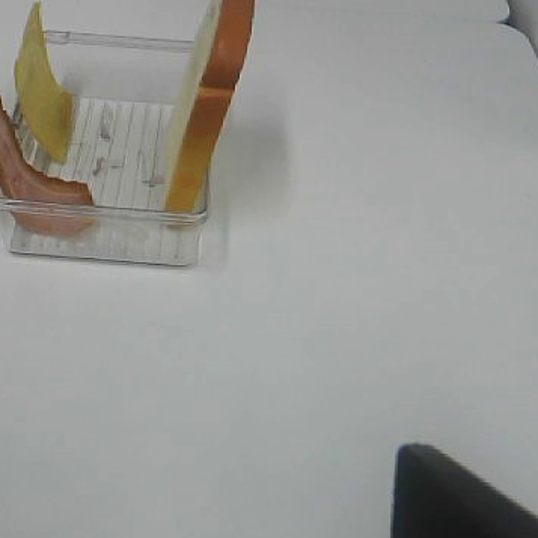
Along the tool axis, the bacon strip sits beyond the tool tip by 0.36 meters.
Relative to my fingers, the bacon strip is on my left.
